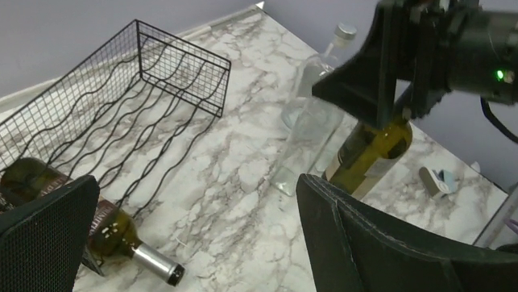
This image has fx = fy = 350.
The wine bottle @ (372, 149) lies roughly 389 millimetres from the fingertips.
